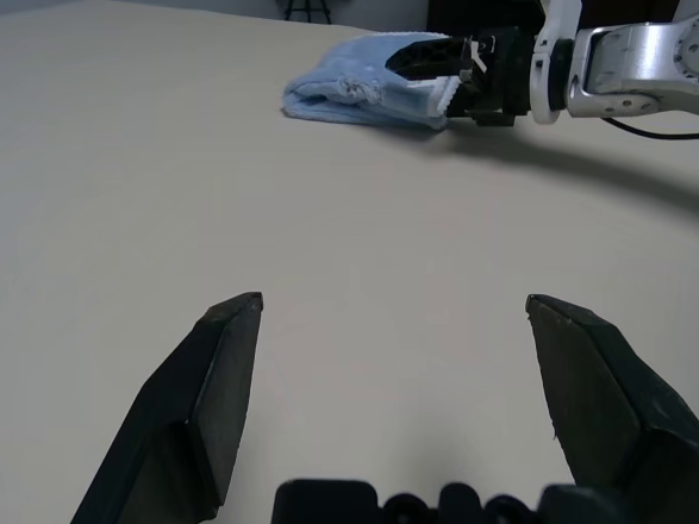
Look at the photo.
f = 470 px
<question>Need to know the nearer one: the spot at [217, 128] or the spot at [562, 262].</question>
<answer>The spot at [562, 262].</answer>
<question>Need to know the nearer one: the spot at [183, 500] or the spot at [360, 212].</question>
<answer>The spot at [183, 500].</answer>
<question>How far away does the spot at [20, 226] sit from the point where this was shot, in centimeters?</question>
<answer>30.9 centimeters.</answer>
<question>Compute the depth of the spot at [660, 74] in camera coordinates. In centimeters, please.</question>
<answer>30.1 centimeters.</answer>
<question>Find the distance between the spot at [418, 241] and the camera. In centimeters, please.</question>
<answer>29.8 centimeters.</answer>
<question>How far is the spot at [360, 212] located from the spot at [562, 262], in centimeters?</question>
<answer>13.3 centimeters.</answer>
